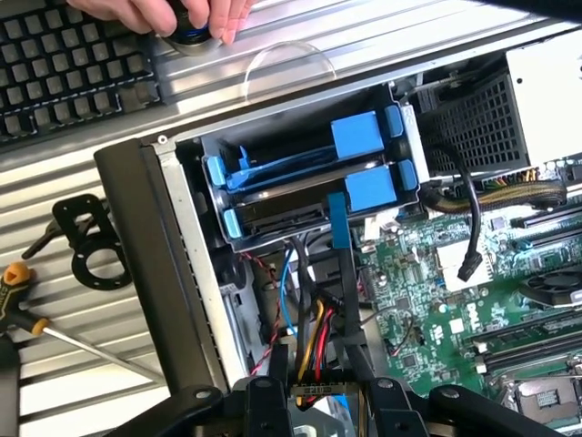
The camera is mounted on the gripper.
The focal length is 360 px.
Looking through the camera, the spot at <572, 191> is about thirty-three centimetres away.
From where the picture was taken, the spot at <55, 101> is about thirty-four centimetres away.
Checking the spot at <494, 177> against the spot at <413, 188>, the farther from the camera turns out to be the spot at <494, 177>.
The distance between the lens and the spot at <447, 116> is twenty-seven centimetres.
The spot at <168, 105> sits thirty-six centimetres from the camera.
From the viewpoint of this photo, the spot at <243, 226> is twenty-one centimetres away.
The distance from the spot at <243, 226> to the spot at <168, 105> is twenty-two centimetres.
